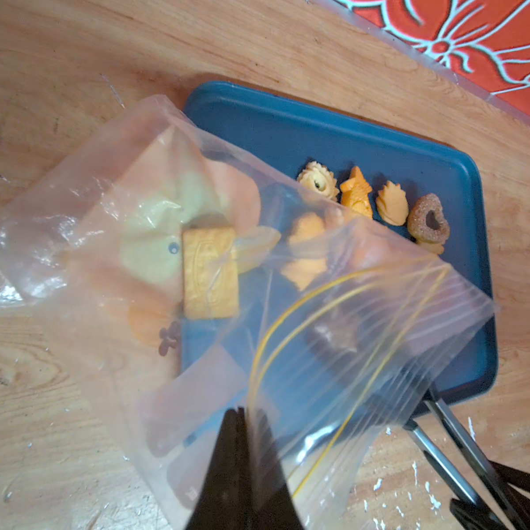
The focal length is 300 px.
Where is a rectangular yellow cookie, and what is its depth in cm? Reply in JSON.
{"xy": [210, 269], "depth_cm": 20.4}
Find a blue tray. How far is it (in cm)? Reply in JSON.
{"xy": [292, 133], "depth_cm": 26.6}
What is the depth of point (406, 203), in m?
0.300
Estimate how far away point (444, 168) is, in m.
0.364
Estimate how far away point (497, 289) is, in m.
0.398
